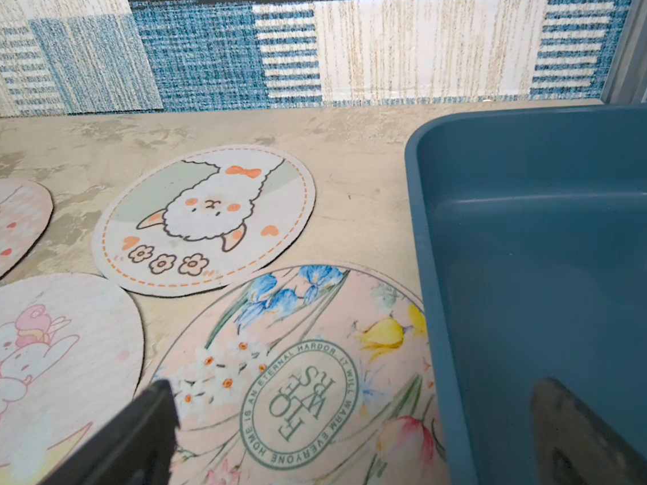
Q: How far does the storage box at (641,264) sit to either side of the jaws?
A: For the storage box at (641,264): 19cm right.
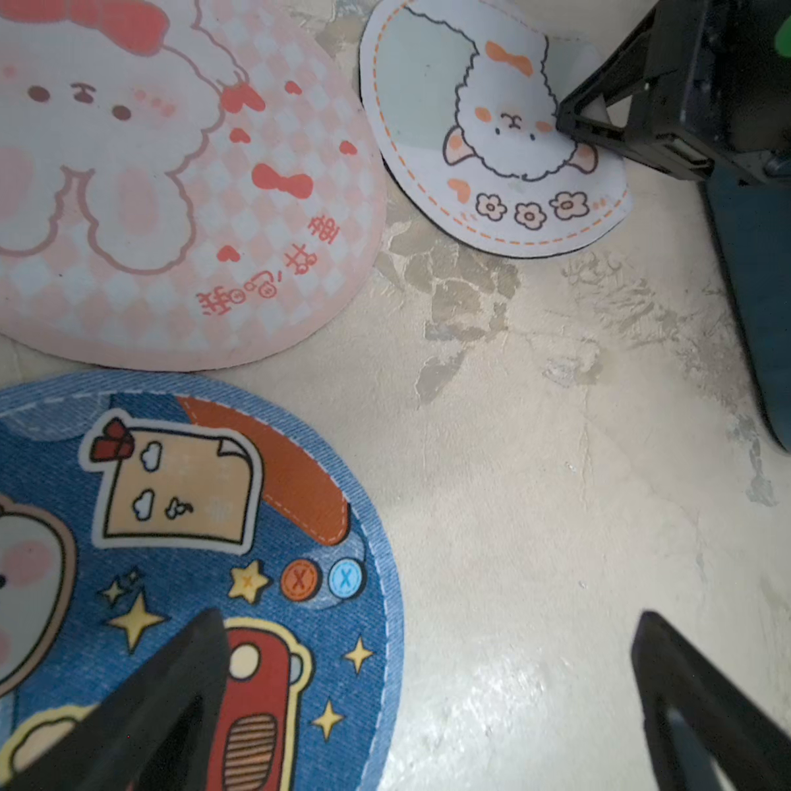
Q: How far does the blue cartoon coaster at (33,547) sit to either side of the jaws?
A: For the blue cartoon coaster at (33,547): 12cm left.
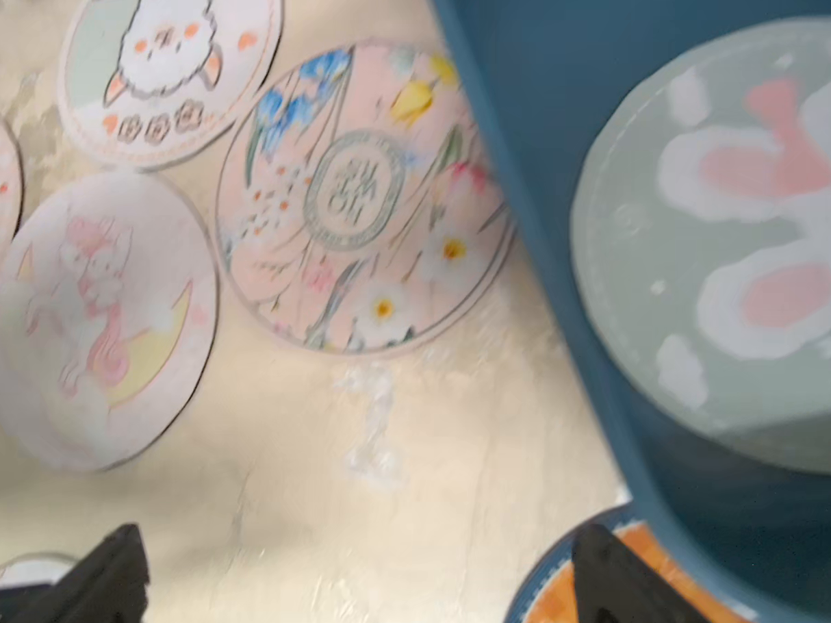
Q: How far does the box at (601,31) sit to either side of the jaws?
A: For the box at (601,31): 12cm right.
